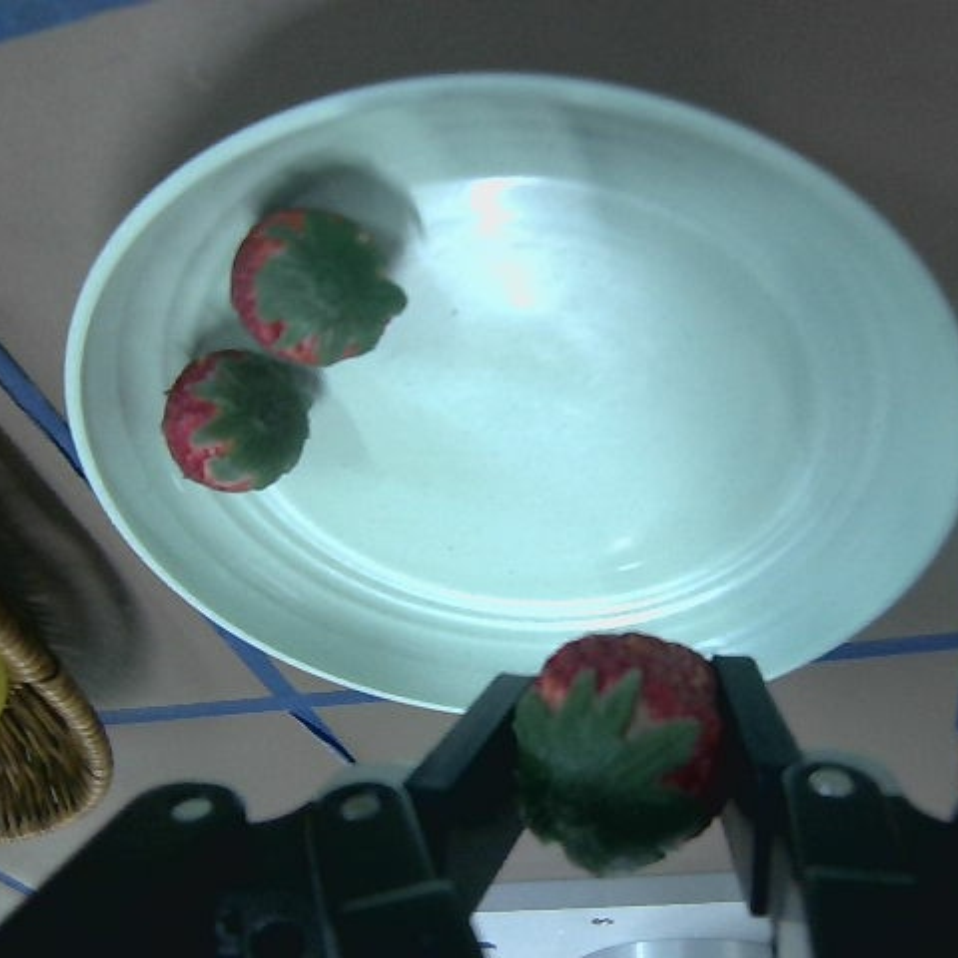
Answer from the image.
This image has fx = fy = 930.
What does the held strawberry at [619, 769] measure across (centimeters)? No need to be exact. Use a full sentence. The physical width of the held strawberry at [619, 769] comes out to 3 cm.
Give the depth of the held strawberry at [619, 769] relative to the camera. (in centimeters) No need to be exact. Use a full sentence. The held strawberry at [619, 769] lies at roughly 12 cm from the camera.
